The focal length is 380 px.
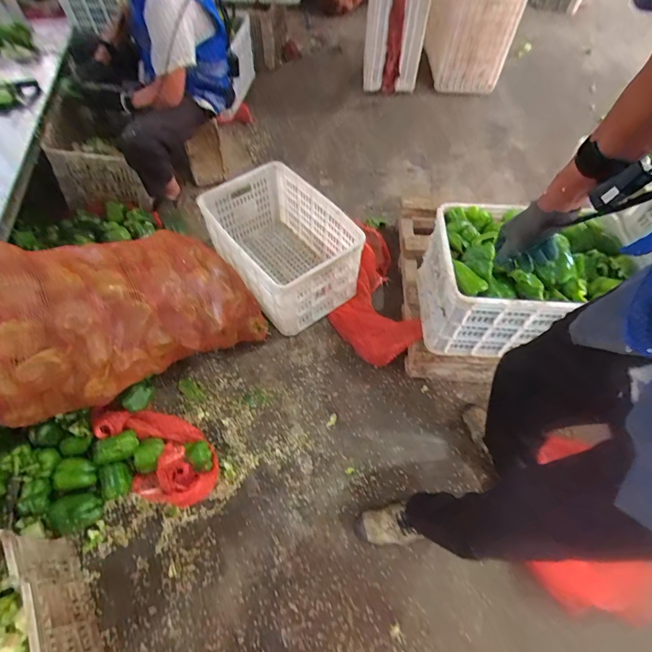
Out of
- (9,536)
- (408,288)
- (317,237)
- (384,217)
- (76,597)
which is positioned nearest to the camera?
(9,536)

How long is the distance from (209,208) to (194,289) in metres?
0.354

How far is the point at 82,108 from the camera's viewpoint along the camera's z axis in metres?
1.557

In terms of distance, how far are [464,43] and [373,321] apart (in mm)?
1854

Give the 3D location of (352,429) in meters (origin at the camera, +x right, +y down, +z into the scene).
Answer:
(0.080, 0.319, 1.184)

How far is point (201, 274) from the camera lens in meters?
1.167

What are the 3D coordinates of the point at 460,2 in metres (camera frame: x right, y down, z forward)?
(0.689, -1.655, 1.969)

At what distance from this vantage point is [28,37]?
183.5cm

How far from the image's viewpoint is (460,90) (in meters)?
2.302

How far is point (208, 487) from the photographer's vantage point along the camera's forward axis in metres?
1.021

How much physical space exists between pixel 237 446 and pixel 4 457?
1.928ft

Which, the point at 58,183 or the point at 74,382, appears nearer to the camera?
the point at 74,382

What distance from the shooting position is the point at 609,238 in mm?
996

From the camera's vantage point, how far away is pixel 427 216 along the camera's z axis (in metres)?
1.575

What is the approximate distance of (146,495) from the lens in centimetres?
101.5

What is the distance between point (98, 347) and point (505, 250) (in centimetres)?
94.5

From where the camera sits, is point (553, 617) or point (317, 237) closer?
point (553, 617)

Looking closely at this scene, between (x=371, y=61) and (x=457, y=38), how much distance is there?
0.471 meters

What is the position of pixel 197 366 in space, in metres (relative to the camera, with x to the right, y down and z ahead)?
(-0.426, 0.133, 1.272)

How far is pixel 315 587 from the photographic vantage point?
962mm

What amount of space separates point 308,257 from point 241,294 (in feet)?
1.219

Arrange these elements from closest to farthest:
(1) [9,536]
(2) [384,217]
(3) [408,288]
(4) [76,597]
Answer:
(1) [9,536], (4) [76,597], (3) [408,288], (2) [384,217]
